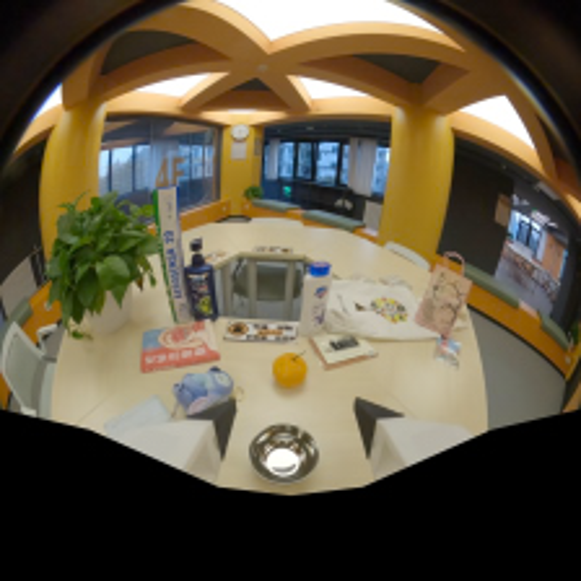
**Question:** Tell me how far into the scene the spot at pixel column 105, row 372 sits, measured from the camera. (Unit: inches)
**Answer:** 15.9 in

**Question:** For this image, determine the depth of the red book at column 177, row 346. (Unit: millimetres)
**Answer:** 522 mm

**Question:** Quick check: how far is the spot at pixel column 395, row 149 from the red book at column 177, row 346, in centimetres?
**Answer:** 297.8 cm

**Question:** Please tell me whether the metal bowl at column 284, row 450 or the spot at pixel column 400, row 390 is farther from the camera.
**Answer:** The spot at pixel column 400, row 390

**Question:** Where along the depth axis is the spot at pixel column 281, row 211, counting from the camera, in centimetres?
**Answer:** 395.8 cm

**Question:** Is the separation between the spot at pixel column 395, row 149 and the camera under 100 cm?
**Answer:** Nope

